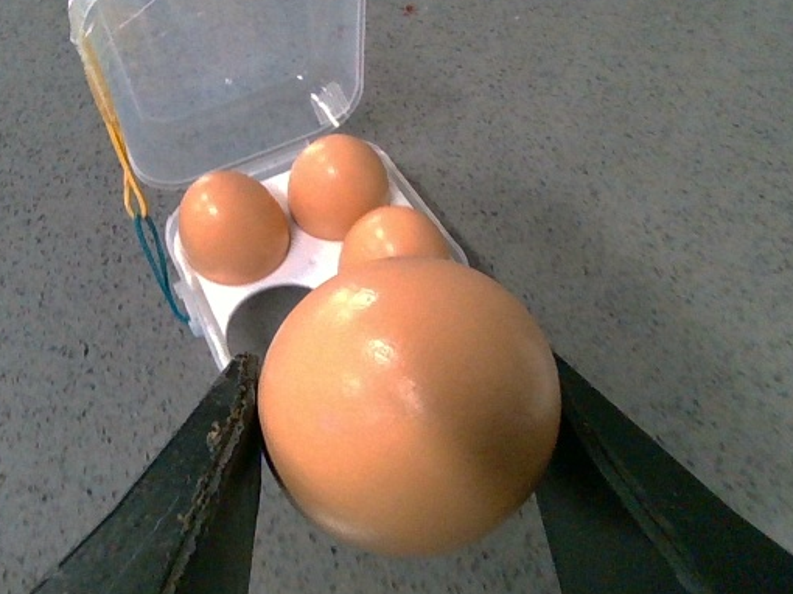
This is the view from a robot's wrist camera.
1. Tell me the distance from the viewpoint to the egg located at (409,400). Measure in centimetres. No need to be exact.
7
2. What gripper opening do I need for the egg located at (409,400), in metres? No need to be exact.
0.04
